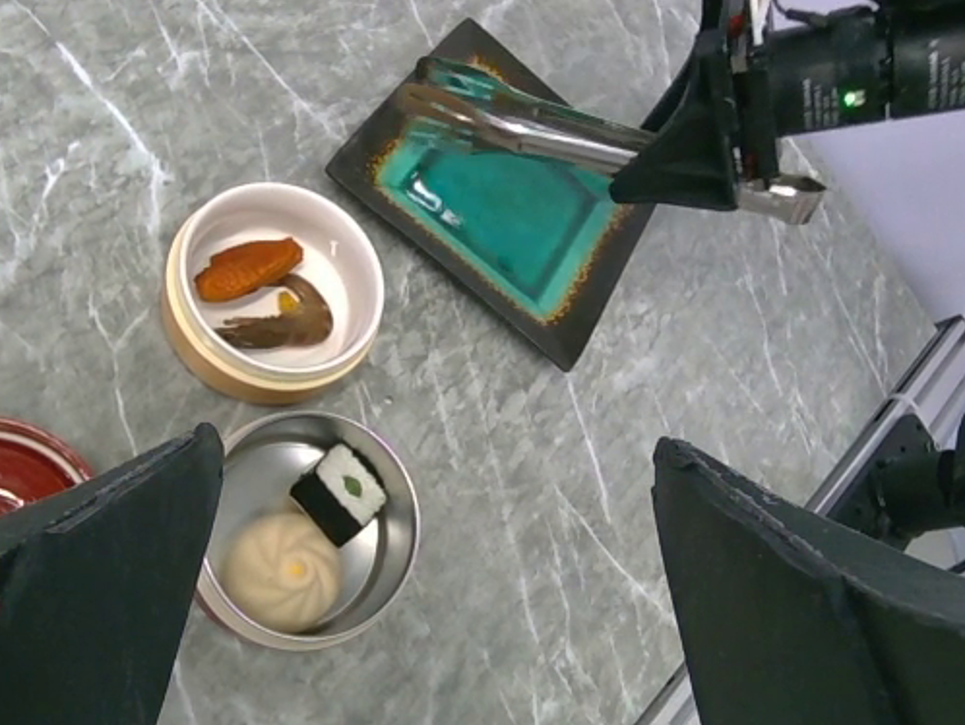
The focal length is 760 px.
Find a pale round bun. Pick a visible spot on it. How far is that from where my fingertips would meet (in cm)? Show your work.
Where the fingertips would meet: pixel (434, 452), depth ≈ 14.9 cm
Pale round bun: pixel (283, 570), depth ≈ 35.9 cm
Ahead = object depth - fingertip depth = 35.9 - 14.9 = 21.0 cm
Right of the fingertips ≈ -8.0 cm
Down from the fingertips ≈ 8.1 cm
Distance = √(ahead² + right² + down²) = √(21.0² + (-8.0)² + 8.1²) = 23.9 cm
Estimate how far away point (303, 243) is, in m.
0.444
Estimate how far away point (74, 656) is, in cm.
9.5
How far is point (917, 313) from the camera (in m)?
0.786
